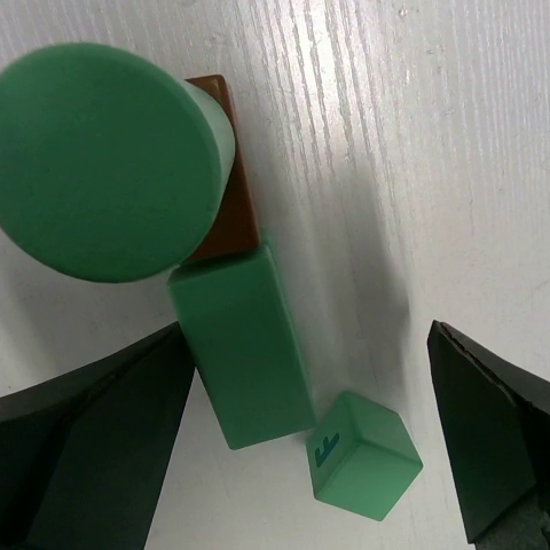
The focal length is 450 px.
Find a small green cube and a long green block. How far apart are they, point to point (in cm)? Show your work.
Small green cube: pixel (366, 463), depth: about 15.4 cm
Long green block: pixel (233, 314), depth: about 12.7 cm
Offset in the image plane: about 6.6 cm
Depth offset = 15.4 - 12.7 = 2.7 cm
Straight-line distance = sqrt(offset in the image plane^2 + depth offset^2) = sqrt(6.6^2 + 2.7^2) = 7.1 cm
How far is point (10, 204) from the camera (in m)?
0.054
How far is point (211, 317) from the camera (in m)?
0.126
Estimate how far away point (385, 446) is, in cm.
15.5
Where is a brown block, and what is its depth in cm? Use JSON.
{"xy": [233, 234], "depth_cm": 11.9}
